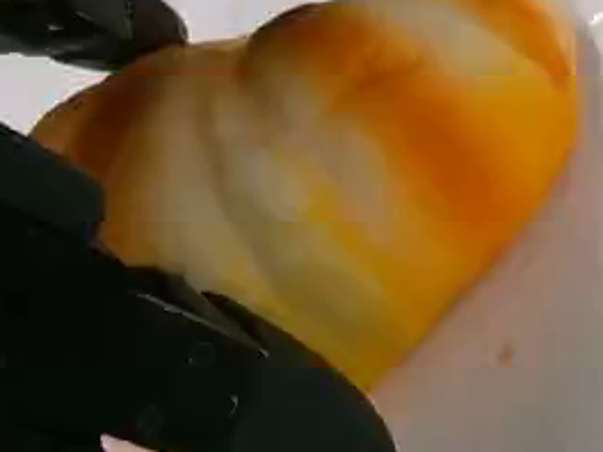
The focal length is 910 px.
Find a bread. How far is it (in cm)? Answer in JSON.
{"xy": [352, 149], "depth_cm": 12.4}
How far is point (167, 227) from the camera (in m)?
0.121
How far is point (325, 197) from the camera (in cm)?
12.2
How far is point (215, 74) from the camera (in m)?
0.131
